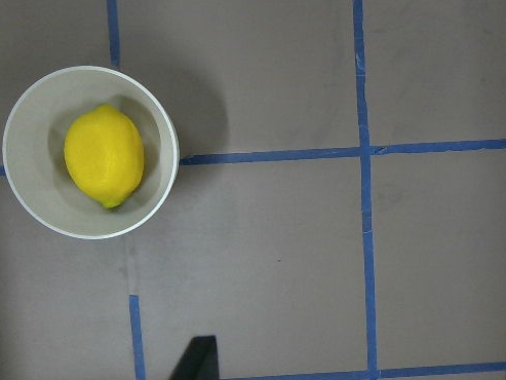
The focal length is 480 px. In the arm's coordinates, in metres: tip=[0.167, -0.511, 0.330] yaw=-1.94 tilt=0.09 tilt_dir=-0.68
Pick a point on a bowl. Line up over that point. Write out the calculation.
Bowl: at (34, 182)
Where the gripper would land: (328, 220)
Offset right in the picture ≈ -0.268 m
Offset up in the picture ≈ 0.049 m
Picture right, in the arm's axes = (cos(yaw), sin(yaw)) = (cos(-1.94), sin(-1.94)) = (-0.361, -0.933)
Picture up, in the arm's axes = (-sin(yaw), cos(yaw)) = (0.933, -0.361)
Move = offset right × picture right + offset up × picture up = -0.268 × (-0.361, -0.933) + 0.049 × (0.933, -0.361) = (0.142, 0.232) m
Goal = tip + move = (0.167, -0.511) + (0.142, 0.232) = (0.309, -0.279) m
Distance to move = √(0.142² + 0.232²) = 0.272 m
Lined up before moving (within 0.02 m)? 0.272 ≥ 0.02, so no
